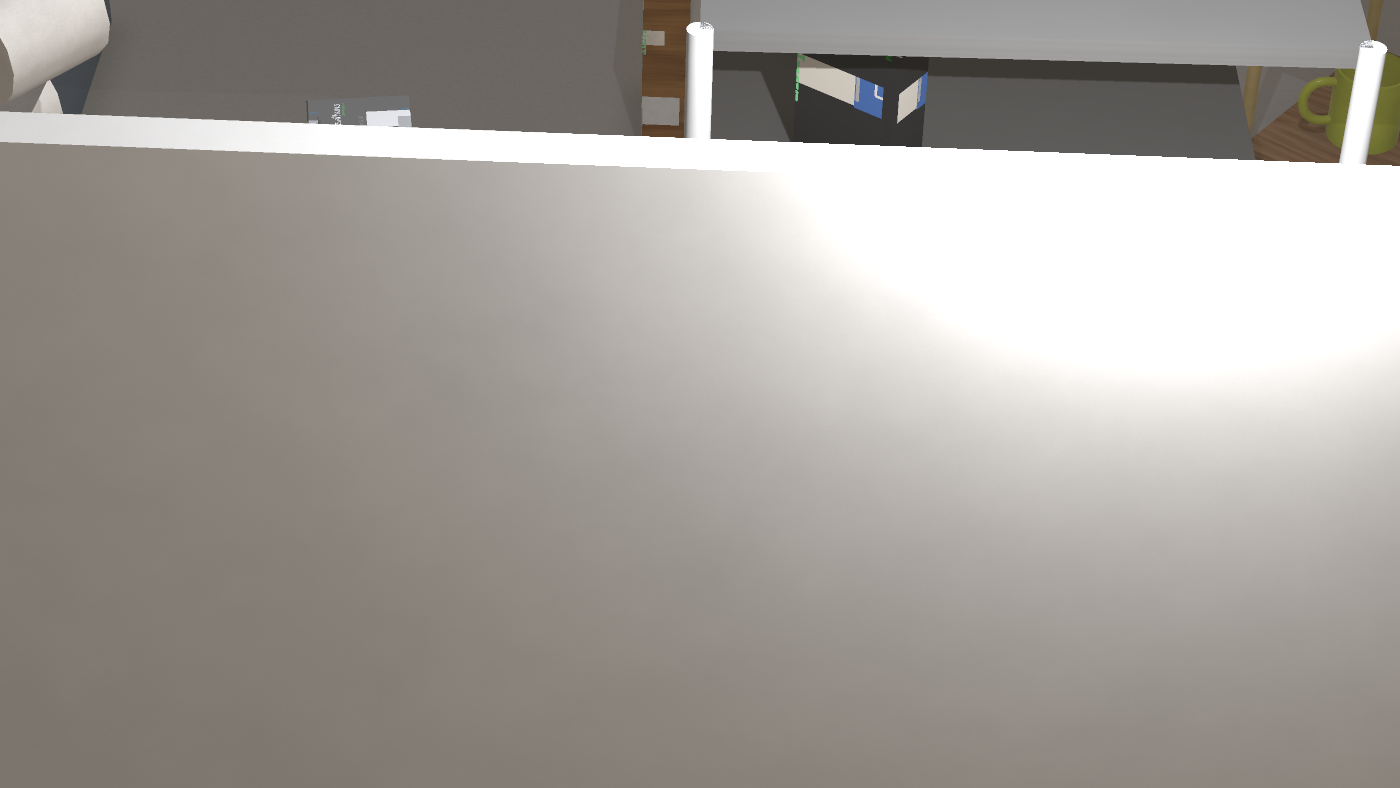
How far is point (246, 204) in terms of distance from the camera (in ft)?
3.96

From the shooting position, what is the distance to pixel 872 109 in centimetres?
175.3

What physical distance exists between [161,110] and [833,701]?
2201 mm

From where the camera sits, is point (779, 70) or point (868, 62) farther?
point (779, 70)

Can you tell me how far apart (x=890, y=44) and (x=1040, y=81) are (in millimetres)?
378

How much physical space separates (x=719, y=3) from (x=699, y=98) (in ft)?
0.15

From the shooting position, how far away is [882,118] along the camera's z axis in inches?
68.97

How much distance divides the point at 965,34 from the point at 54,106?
667 millimetres

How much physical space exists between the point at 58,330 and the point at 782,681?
33.2 centimetres

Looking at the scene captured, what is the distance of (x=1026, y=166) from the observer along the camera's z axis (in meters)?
1.20

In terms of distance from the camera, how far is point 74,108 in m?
3.37

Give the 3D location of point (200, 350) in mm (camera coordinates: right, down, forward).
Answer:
(-193, -17, 1253)

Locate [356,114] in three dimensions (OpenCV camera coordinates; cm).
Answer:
(-17.9, -14.6, 169.5)

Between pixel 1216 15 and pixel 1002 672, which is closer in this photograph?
pixel 1002 672

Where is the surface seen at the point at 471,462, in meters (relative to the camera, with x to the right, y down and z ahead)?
(-0.090, 0.027, 1.283)

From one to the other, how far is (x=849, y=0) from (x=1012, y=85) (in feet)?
1.17

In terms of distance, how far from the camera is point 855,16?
1.51 m

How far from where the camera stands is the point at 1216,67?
188.0 cm

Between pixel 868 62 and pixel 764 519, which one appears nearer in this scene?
pixel 764 519

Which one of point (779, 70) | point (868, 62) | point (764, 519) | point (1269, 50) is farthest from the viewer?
point (779, 70)

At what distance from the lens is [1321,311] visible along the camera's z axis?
4.010ft

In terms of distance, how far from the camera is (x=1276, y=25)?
4.960ft

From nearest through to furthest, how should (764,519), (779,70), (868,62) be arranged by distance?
(764,519) → (868,62) → (779,70)
